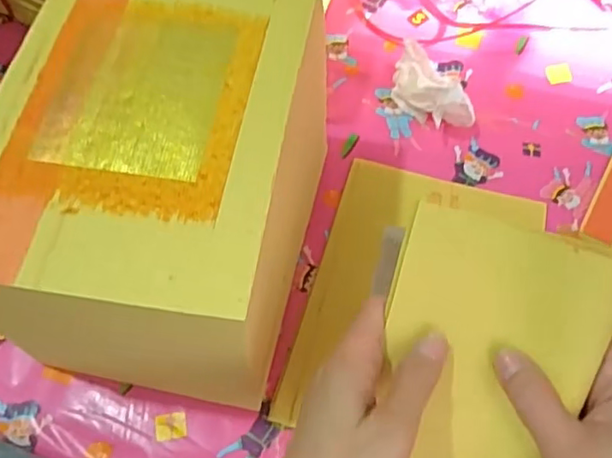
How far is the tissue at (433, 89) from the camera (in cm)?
52.1
